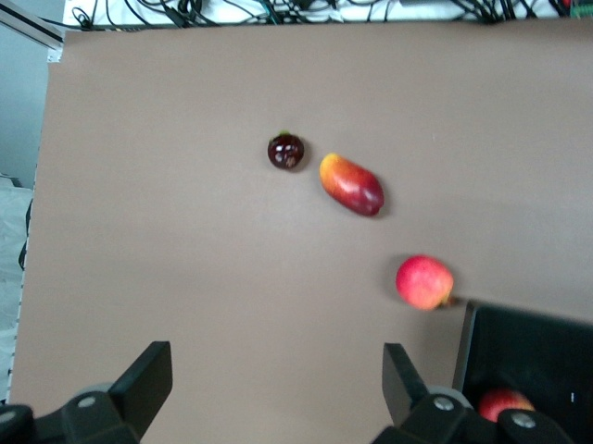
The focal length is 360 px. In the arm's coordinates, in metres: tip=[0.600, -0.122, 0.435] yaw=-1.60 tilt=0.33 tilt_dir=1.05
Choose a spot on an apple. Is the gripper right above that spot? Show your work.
Apple: at (422, 279)
Going straight down, the gripper lands at: (371, 279)
Offset right in the picture ≈ 0.077 m
Offset up in the picture ≈ 0.006 m
Picture right, in the arm's axes = (cos(yaw), sin(yaw)) = (cos(-1.60), sin(-1.60)) = (-0.029, -1.000)
Picture up, in the arm's axes = (-sin(yaw), cos(yaw)) = (1.000, -0.029)
Move = offset right × picture right + offset up × picture up = 0.077 × (-0.029, -1.000) + 0.006 × (1.000, -0.029) = (0.004, -0.077) m
Target = tip + move = (0.600, -0.122) + (0.004, -0.077) = (0.604, -0.199) m
Length of the move = √(0.004² + (-0.077)²) = 0.077 m
Lined up (within 0.02 m)? 0.077 ≥ 0.02, so no
